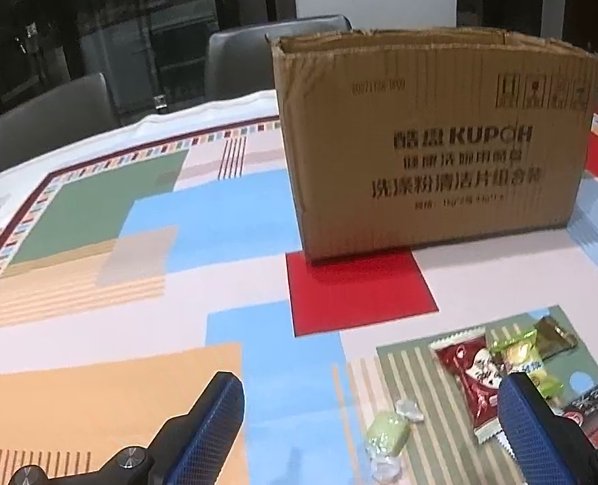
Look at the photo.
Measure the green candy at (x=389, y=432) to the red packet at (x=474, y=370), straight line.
Roughly 5.6 cm in a straight line.

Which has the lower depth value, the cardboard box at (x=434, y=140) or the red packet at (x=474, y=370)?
That's the red packet.

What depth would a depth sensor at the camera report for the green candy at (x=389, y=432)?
The depth is 18.0 cm.

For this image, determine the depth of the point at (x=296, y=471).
The point at (x=296, y=471) sits about 18.0 cm away.

